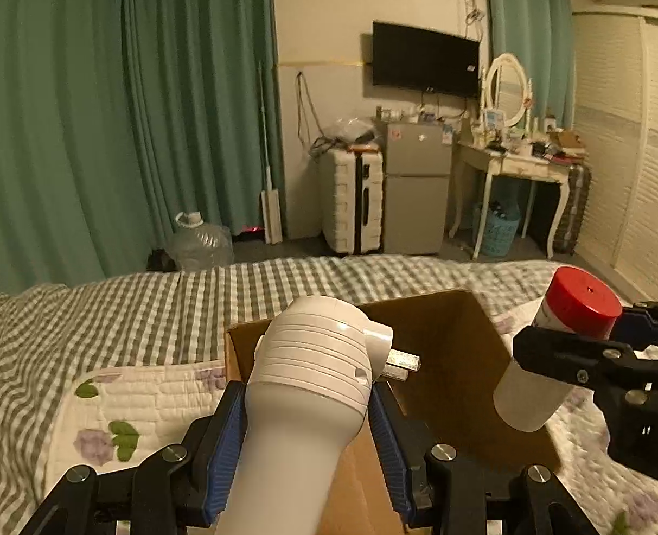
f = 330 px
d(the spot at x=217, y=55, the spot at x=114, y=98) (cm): 55
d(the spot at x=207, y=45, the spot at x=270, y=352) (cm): 179
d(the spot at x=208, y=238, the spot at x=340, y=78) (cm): 105
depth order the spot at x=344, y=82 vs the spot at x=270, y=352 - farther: spot at x=344, y=82
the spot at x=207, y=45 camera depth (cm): 133
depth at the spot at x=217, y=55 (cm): 137
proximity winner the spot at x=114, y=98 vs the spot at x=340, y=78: spot at x=114, y=98
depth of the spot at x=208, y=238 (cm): 127
